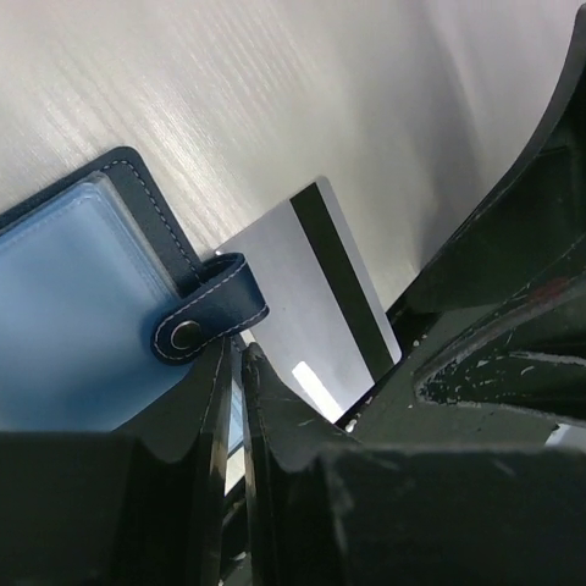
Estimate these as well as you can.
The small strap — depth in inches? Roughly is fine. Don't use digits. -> Six inches
